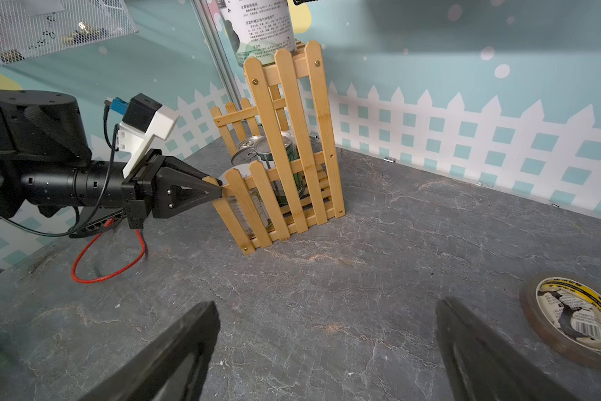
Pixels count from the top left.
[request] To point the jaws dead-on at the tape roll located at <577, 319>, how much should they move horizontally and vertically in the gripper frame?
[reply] Right 30.5 centimetres, then down 17.4 centimetres.
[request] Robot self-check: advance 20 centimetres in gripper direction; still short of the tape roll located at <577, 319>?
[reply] No.
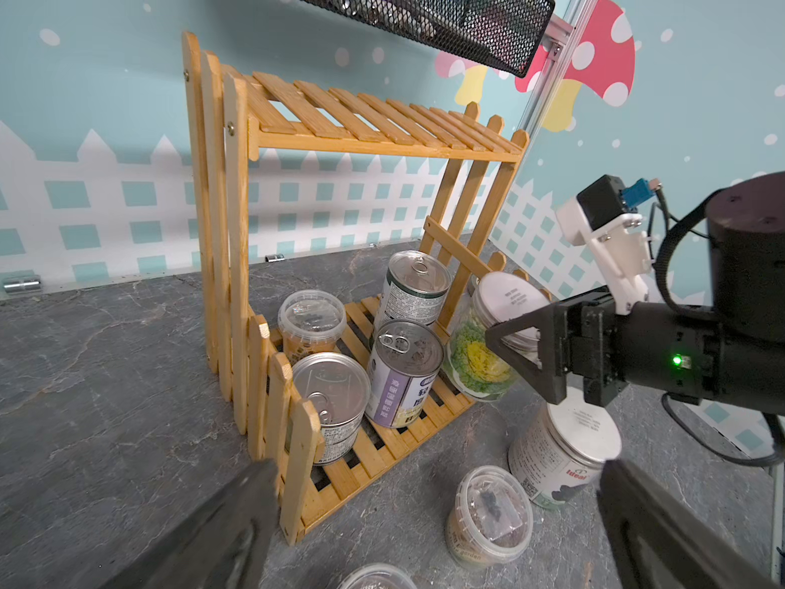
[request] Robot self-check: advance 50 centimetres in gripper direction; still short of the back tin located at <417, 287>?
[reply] No.
